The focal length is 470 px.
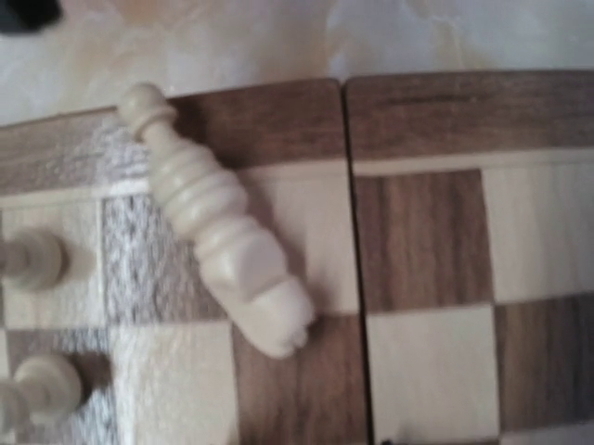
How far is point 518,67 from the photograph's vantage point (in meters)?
0.13

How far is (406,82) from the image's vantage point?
0.343ft

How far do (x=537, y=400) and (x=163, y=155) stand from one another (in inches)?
3.88

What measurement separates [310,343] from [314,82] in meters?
0.06

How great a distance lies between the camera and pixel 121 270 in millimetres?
106

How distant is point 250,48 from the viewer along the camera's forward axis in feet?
0.44

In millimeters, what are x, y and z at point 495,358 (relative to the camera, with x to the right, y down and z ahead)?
(45, 30, 98)

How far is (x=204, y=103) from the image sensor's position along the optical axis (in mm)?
108

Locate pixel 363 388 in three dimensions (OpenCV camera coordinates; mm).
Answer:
(15, 36, 99)

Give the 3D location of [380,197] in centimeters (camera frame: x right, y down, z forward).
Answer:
(1.9, -0.6, 10.3)

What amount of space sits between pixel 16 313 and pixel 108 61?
8.1cm

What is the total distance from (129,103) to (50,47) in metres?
0.07

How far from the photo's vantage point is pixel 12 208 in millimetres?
110

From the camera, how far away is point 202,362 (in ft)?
0.34

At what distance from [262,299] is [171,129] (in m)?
0.04

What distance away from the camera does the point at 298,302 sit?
3.53 inches

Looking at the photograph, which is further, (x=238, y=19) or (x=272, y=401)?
(x=238, y=19)

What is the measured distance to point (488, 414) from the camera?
9.6 cm

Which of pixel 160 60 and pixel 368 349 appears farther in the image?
pixel 160 60

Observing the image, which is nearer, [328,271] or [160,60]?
[328,271]

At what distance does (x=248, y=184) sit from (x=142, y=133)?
26 mm
